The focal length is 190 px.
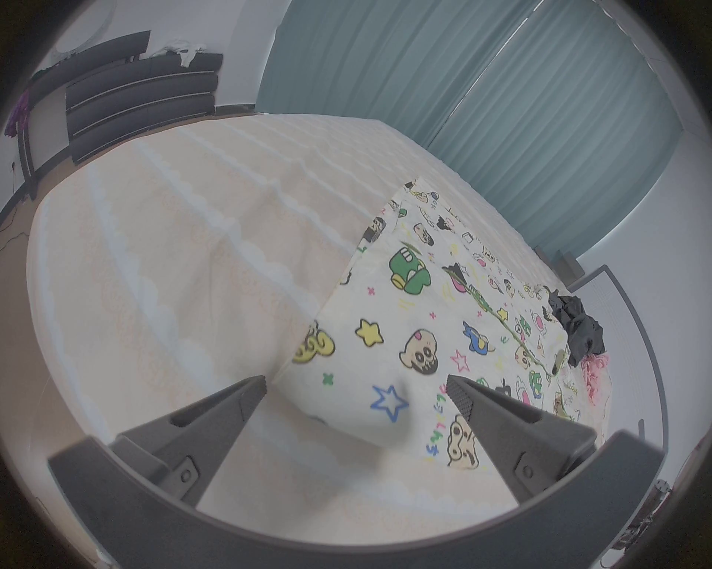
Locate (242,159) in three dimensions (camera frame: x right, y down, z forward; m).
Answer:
(-0.146, -0.162, 0.197)

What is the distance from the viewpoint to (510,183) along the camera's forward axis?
3.565 feet

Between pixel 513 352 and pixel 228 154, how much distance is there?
1.589 feet

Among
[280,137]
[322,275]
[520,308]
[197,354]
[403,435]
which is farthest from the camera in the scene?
[520,308]

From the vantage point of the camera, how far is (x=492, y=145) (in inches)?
38.52

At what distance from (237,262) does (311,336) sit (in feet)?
0.248

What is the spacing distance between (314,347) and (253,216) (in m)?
0.126

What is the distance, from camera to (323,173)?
0.256m

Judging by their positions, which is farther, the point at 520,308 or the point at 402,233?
the point at 520,308

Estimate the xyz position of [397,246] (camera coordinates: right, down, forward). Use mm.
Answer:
(42, -39, 189)

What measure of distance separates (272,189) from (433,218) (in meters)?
0.269

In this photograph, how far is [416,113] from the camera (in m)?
1.048

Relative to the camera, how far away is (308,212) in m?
0.189

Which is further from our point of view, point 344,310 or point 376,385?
point 344,310

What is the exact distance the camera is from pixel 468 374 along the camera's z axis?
6.32 inches

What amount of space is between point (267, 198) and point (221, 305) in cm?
12.3

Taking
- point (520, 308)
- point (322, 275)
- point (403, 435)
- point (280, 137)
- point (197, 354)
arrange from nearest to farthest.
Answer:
point (197, 354)
point (403, 435)
point (322, 275)
point (280, 137)
point (520, 308)

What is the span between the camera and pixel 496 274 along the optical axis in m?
0.344

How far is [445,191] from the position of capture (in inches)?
20.99

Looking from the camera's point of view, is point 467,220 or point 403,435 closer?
point 403,435

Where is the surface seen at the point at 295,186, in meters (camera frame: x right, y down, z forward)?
(-0.071, -0.117, 0.207)

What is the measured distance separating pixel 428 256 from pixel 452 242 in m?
0.106

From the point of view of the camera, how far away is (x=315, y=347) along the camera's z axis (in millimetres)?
117
